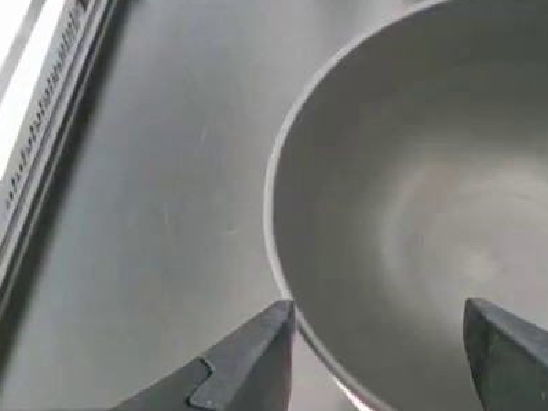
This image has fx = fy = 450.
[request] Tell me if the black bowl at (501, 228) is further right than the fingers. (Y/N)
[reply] Y
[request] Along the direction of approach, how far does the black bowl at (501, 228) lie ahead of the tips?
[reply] The forward offset of the black bowl at (501, 228) from the gripper's fingertips along the tool axis is 0.085 meters.
